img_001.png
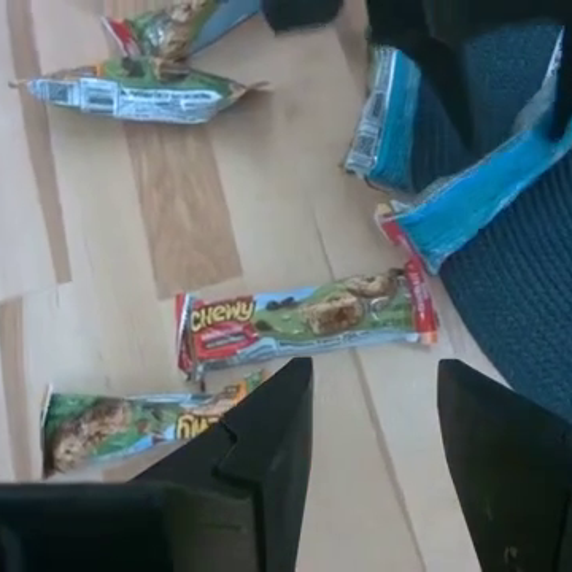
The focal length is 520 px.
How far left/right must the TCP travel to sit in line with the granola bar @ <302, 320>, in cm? left 2.2 centimeters
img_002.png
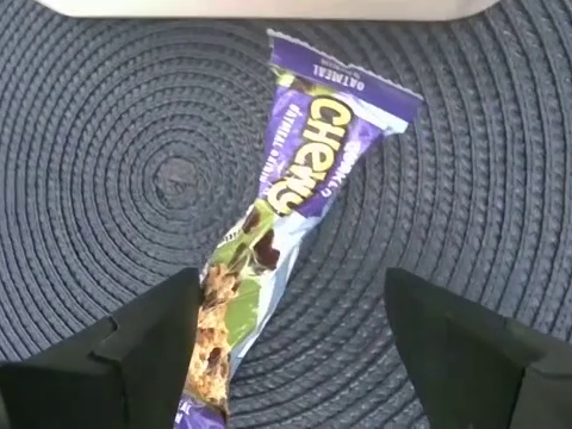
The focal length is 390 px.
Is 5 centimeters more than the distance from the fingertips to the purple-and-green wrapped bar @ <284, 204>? yes
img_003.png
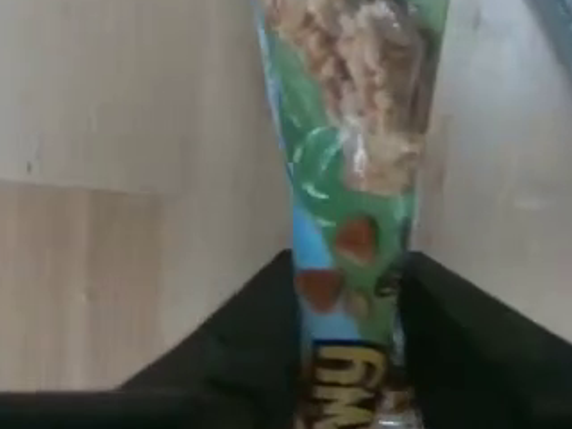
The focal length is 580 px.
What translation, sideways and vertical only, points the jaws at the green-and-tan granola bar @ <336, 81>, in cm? left 0.5 centimeters / up 3.9 centimeters
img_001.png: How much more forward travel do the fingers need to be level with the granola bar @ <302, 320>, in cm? 12.0 centimeters
